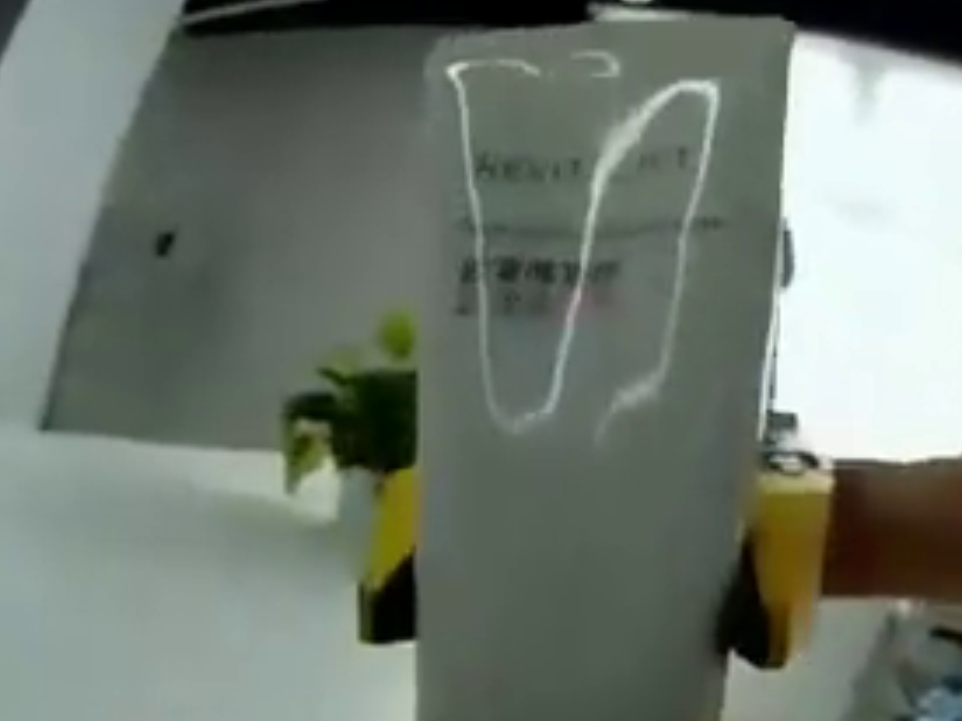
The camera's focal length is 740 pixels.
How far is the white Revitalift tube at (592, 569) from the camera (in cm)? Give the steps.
Physical span ≈ 4.0 cm
Edge pixels: (419, 566), (734, 573)
Span in pixels = √((734 − 419)² + (573 − 566)²) = 315 px
Distance from the camera = focal length × physical span / span in pixels = 740 × 4.0 / 315 = 9.4 cm
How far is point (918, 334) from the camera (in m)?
2.266
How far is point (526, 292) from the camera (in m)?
0.093
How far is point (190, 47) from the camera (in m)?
3.355
